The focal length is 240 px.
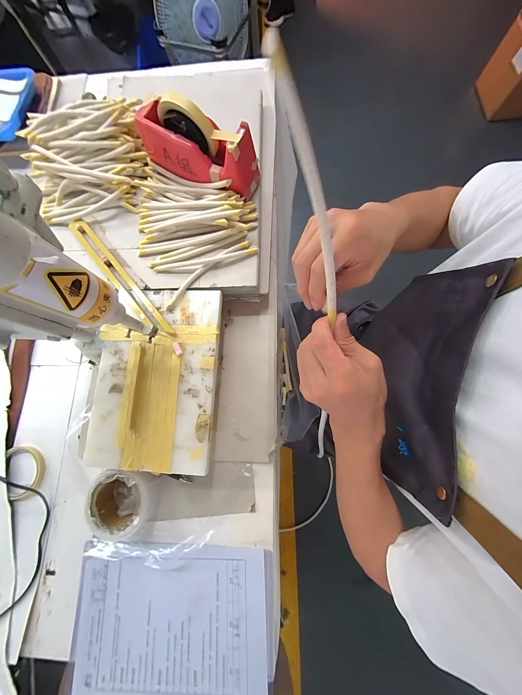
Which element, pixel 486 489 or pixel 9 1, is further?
pixel 9 1

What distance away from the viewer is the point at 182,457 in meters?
0.364

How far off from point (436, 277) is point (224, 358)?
0.345m

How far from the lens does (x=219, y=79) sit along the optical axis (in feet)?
1.747

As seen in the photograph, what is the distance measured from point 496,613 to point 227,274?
478 millimetres

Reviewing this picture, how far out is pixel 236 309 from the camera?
468 millimetres

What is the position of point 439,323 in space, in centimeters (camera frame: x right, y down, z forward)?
(19.9, -2.6, 26.5)

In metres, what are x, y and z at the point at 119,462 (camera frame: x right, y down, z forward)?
(-0.218, 0.177, 0.366)

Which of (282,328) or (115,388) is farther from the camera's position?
(282,328)

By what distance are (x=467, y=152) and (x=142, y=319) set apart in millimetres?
2088

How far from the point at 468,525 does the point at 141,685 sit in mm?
513

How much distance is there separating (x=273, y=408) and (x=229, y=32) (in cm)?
167.1

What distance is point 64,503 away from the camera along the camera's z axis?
41.5 centimetres

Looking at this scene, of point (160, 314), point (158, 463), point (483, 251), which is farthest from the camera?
point (160, 314)

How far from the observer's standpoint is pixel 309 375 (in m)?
0.239

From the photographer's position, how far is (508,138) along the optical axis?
1368 mm

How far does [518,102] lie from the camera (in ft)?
4.000

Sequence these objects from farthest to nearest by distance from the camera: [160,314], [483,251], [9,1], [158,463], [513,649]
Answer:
[9,1] > [160,314] > [158,463] > [483,251] > [513,649]

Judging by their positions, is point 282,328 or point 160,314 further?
point 282,328

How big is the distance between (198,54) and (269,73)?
903 mm

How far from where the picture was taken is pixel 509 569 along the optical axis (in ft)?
0.574

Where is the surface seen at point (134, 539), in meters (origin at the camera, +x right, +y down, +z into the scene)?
(-0.208, 0.318, 0.392)

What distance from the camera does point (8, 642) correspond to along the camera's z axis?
0.368 metres
